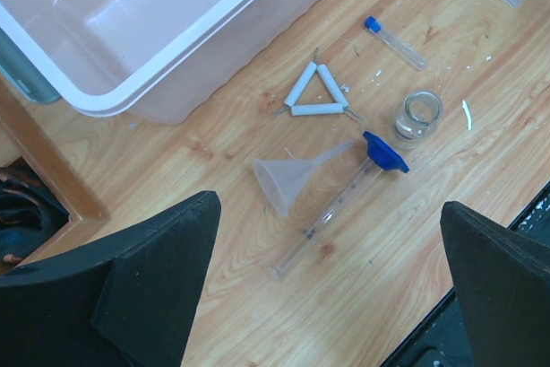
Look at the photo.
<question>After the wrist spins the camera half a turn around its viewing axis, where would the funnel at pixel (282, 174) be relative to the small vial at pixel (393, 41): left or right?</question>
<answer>right</answer>
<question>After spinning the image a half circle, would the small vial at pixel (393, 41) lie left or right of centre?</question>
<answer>left</answer>
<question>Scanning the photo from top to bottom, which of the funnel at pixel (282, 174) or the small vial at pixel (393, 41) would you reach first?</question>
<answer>the small vial</answer>
